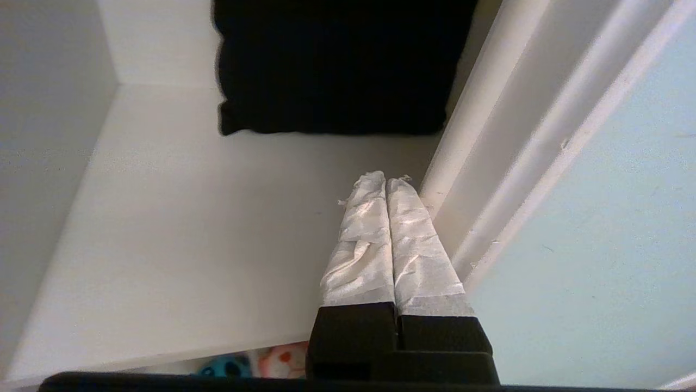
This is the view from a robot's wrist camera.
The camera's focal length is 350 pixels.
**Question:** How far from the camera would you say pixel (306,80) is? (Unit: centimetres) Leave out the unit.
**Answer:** 56.4

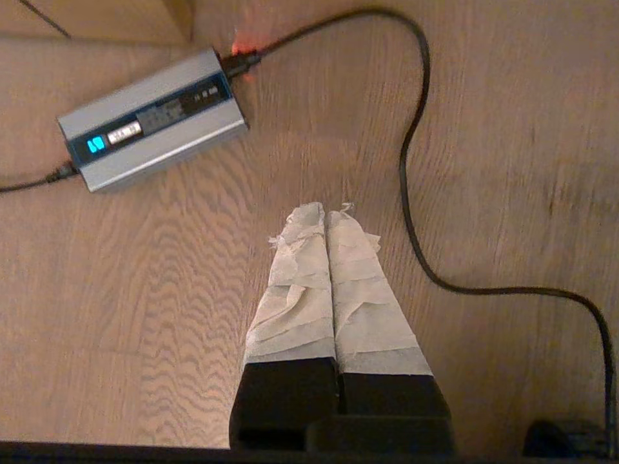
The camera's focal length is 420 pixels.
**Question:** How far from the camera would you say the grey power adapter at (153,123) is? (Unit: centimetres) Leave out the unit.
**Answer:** 49.4

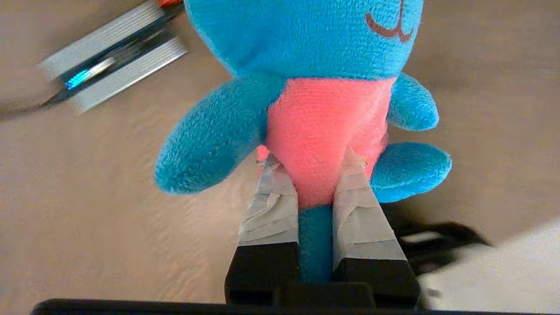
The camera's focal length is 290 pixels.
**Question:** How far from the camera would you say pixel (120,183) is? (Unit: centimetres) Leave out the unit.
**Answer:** 61.6

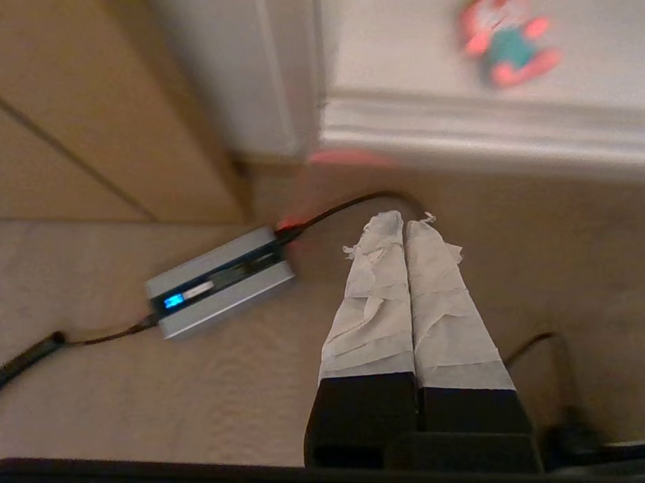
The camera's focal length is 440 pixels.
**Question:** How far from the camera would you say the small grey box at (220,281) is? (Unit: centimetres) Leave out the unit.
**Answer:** 69.7

